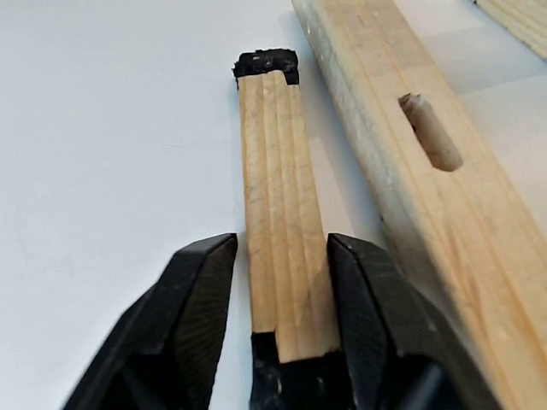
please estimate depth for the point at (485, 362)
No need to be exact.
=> 0.06 metres
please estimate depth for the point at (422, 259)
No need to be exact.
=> 0.08 metres
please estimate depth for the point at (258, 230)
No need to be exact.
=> 0.09 metres
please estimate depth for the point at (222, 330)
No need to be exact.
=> 0.08 metres
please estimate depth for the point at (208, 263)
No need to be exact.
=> 0.07 metres
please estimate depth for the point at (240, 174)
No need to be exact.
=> 0.12 metres
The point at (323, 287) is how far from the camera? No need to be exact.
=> 0.08 metres
